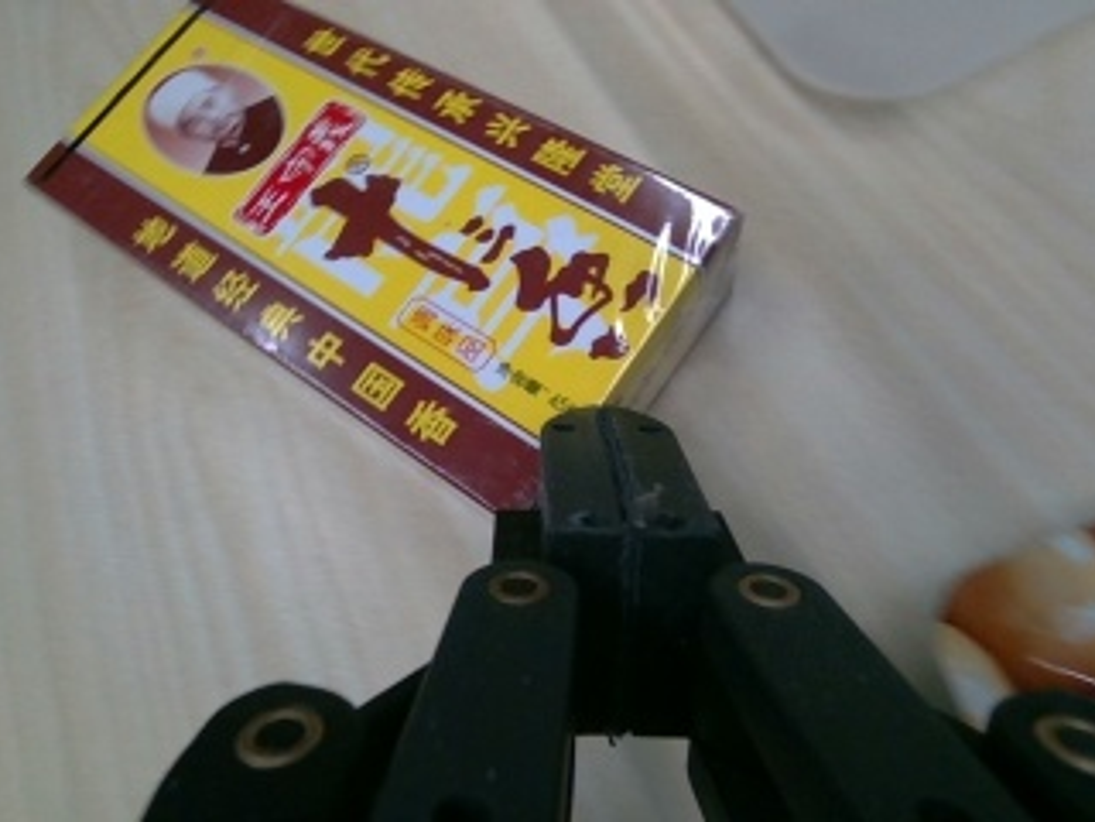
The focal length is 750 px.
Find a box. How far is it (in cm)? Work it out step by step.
Position in the image: (460, 265)
Opposite edges: (288, 365), (479, 89)
Size in the image = √((479 − 288)² + (365 − 89)²) = 336 px
Physical size ≈ 7.0 cm
Depth = focal length × physical size ÷ size in the image = 750 × 7.0 ÷ 336 = 15.6 cm
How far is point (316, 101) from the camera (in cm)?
16.5
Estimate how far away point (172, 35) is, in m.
0.18
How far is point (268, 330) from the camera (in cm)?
14.8
